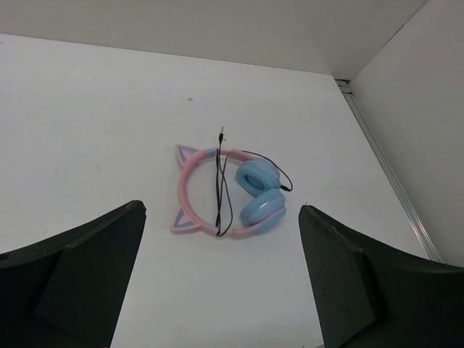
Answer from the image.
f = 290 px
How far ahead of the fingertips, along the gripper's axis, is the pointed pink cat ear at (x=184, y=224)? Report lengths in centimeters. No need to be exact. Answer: 17 centimeters
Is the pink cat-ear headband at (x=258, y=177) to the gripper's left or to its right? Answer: right
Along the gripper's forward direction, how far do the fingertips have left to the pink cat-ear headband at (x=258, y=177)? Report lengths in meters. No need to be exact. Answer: 0.26 meters
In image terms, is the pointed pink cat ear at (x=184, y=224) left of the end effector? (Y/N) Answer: Y
